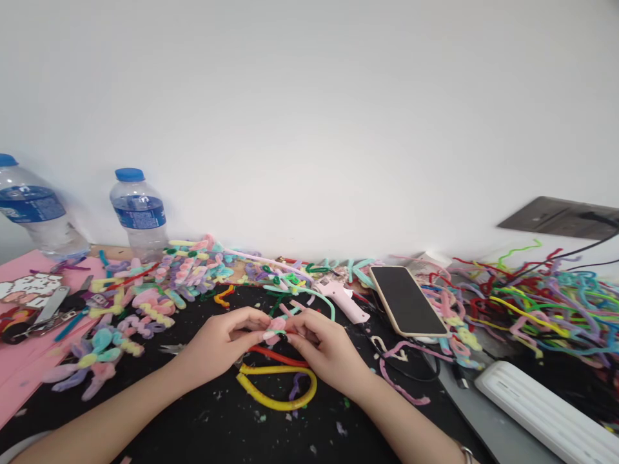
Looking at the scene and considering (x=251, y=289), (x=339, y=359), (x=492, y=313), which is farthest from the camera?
(x=492, y=313)

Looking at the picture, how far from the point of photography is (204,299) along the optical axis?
31.5cm

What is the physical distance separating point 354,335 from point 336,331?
0.13 metres

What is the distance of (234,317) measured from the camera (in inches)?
9.24

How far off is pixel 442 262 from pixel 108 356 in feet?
1.92

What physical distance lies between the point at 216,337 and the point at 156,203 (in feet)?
0.88

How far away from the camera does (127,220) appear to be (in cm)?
26.5

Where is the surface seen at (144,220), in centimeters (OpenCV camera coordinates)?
(-24.7, -2.2, 26.7)

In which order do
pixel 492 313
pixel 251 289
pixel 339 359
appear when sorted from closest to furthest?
1. pixel 339 359
2. pixel 251 289
3. pixel 492 313

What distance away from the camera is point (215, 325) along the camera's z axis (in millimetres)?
220

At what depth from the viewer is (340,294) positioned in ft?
1.24

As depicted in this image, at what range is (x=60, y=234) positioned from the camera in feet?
0.89

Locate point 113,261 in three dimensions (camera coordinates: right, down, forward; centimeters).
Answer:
(-36.5, 7.2, 32.4)

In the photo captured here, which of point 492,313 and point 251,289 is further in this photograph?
point 492,313

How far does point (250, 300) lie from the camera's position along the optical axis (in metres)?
0.34

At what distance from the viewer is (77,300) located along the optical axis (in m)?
0.24

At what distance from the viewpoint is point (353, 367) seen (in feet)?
0.76

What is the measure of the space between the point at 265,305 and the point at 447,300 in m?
0.34

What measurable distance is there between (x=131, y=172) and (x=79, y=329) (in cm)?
28.8

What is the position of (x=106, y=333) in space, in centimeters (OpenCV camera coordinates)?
(-25.7, 17.2, 21.7)

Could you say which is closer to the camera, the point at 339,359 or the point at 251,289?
the point at 339,359

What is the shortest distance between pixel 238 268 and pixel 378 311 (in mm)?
283
